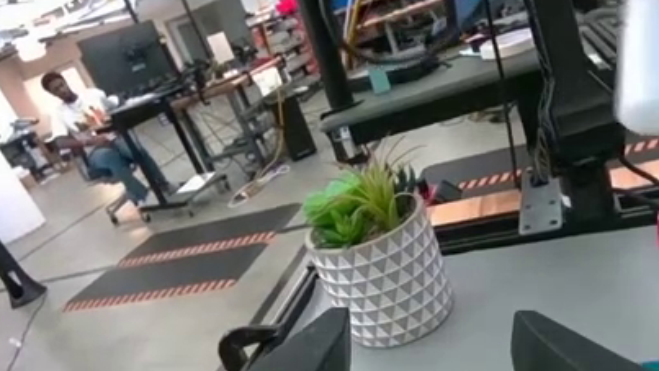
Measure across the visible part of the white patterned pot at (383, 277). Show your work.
True size ~ 11.9 cm
Edges: (330, 297), (442, 259)
Size in the image = sqrt((442 - 330)**2 + (297 - 259)**2) = 118 px
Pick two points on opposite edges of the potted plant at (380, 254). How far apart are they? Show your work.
True size ~ 12.0 cm
Edges: (319, 276), (434, 236)
Size in the image = sqrt((434 - 319)**2 + (276 - 236)**2) = 122 px
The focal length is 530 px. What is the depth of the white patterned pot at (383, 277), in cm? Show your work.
Depth = focal length * true size / size in the image = 530 * 11.9 / 118 = 53.4 cm
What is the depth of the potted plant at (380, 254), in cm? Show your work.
Depth = focal length * true size / size in the image = 530 * 12.0 / 122 = 52.1 cm
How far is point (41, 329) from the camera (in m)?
3.04
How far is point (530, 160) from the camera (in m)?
0.79
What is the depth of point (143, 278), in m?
3.19
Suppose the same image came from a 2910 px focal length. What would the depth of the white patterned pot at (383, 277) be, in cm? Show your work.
Depth = focal length * true size / size in the image = 2910 * 11.9 / 118 = 293.5 cm
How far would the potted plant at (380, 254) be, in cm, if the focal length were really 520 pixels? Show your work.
Depth = focal length * true size / size in the image = 520 * 12.0 / 122 = 51.1 cm
